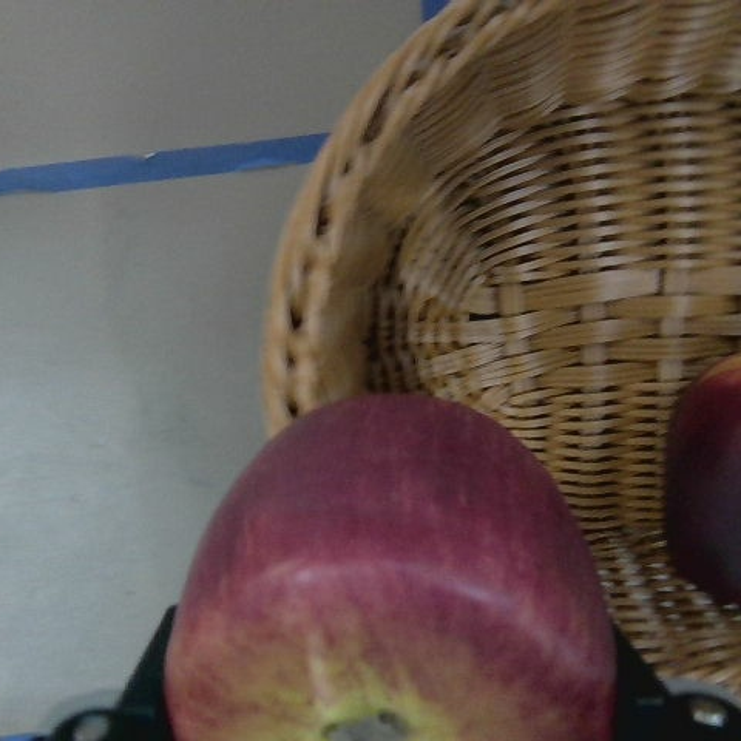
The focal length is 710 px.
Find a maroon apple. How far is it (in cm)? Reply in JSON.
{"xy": [391, 585], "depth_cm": 11.0}
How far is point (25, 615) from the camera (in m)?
0.281
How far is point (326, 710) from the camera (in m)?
0.109
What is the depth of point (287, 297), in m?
0.214
